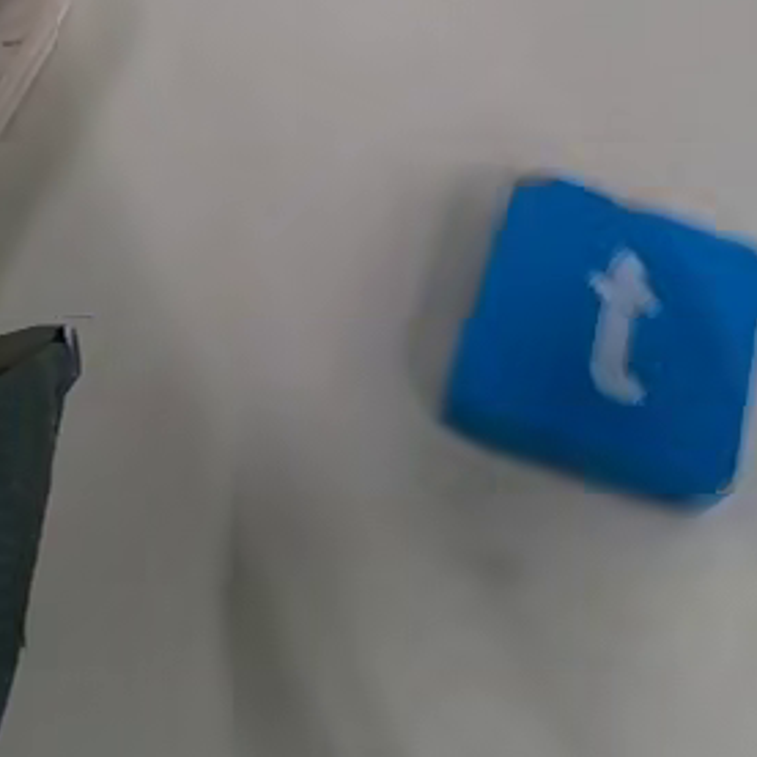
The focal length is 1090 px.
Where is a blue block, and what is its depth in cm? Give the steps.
Position in the image: (607, 355)
Endpoints: (478, 296), (751, 388)
Apparent span = √((751 - 478)² + (388 - 296)²) = 288 px
Real span ≈ 3.4 cm
Distance = focal length · real span / apparent span = 1090 · 3.4 / 288 = 12.9 cm
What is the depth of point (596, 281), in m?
0.13
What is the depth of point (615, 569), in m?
0.13
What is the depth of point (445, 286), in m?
0.14
